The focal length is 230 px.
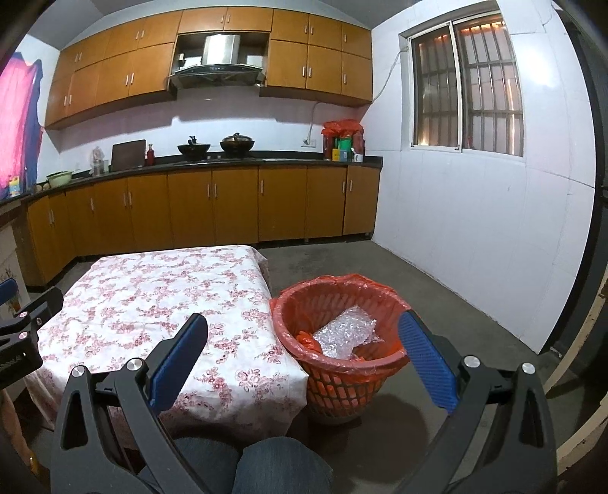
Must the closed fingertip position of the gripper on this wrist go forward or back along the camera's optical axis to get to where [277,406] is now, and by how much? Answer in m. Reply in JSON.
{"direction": "forward", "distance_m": 0.140}

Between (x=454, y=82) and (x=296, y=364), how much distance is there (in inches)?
85.77

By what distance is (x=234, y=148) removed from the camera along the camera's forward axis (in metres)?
1.845

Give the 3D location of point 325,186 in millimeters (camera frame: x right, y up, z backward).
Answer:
(193, 539, -2007)

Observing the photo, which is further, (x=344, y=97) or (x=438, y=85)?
(x=344, y=97)

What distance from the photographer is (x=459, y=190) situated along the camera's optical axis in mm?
1301

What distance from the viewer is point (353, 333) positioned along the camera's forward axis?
1.563ft

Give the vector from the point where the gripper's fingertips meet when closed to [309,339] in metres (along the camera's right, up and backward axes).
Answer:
(0.010, -0.147, -0.315)

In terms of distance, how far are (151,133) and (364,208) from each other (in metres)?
2.299

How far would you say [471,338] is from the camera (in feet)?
3.083

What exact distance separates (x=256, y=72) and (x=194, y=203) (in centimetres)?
126.8

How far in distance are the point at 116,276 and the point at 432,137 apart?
7.465 ft

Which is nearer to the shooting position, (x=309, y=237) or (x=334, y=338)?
(x=334, y=338)

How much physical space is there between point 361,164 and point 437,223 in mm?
916

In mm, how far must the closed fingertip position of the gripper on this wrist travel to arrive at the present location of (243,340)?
263

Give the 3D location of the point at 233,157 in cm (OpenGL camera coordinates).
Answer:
(-63.6, 81.2, -193.2)

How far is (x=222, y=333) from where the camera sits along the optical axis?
14.02 inches

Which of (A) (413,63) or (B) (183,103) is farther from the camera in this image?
(B) (183,103)

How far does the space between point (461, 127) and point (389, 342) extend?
1.616 m

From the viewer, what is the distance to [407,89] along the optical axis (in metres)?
1.619

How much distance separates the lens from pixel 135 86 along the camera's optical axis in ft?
4.214

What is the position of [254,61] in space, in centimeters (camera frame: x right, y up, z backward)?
(-52.2, 194.5, -184.3)

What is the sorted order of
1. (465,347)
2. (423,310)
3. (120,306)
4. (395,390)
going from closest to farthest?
(120,306) → (395,390) → (465,347) → (423,310)

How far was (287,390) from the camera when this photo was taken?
0.904ft

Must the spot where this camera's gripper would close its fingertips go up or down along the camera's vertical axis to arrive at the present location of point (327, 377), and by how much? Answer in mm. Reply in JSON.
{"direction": "down", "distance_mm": 172}

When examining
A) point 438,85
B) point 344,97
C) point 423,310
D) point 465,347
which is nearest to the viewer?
point 465,347

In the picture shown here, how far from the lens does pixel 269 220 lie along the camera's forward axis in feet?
6.447
